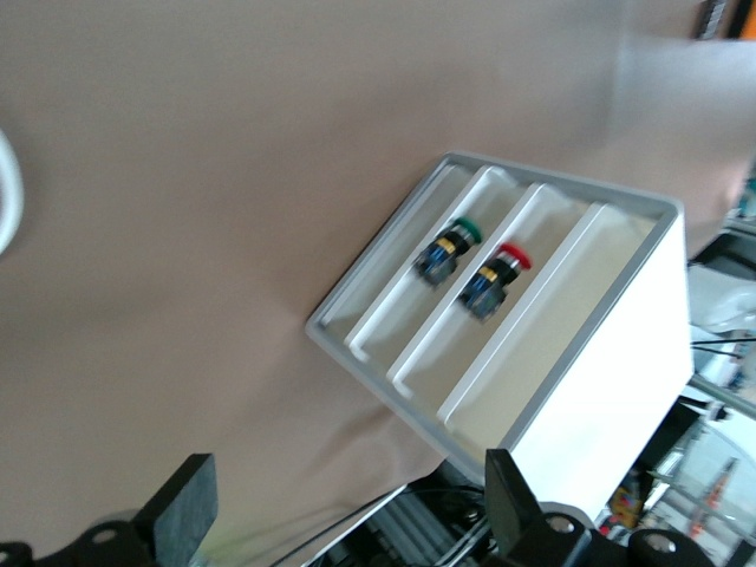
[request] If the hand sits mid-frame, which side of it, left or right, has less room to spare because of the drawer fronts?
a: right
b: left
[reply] a
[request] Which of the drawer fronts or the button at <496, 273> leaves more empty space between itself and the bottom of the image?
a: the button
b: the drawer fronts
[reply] a
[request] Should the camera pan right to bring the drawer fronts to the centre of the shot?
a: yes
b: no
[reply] a
